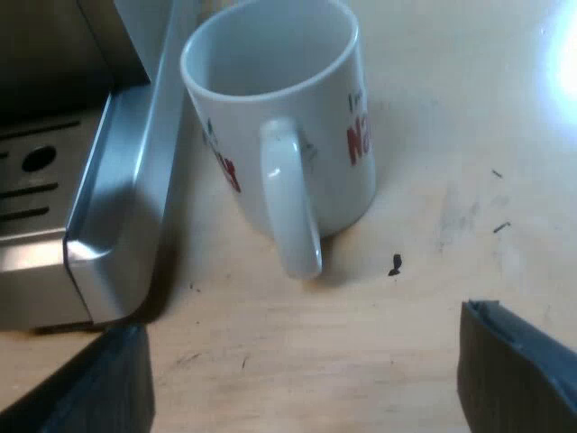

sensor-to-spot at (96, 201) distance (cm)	26.0
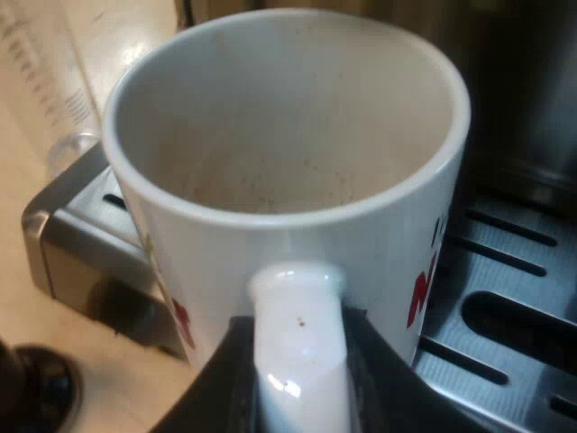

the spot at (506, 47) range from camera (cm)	19.9
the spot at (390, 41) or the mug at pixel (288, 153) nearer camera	spot at (390, 41)
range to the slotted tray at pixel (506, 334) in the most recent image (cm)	19.3
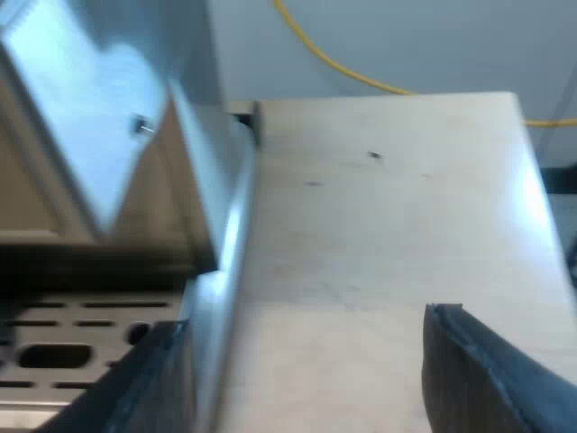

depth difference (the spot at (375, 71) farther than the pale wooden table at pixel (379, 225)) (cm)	66.5
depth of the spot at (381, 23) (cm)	110.8
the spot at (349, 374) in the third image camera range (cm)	42.9
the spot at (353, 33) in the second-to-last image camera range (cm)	14.9
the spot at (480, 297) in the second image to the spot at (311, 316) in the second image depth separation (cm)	10.1
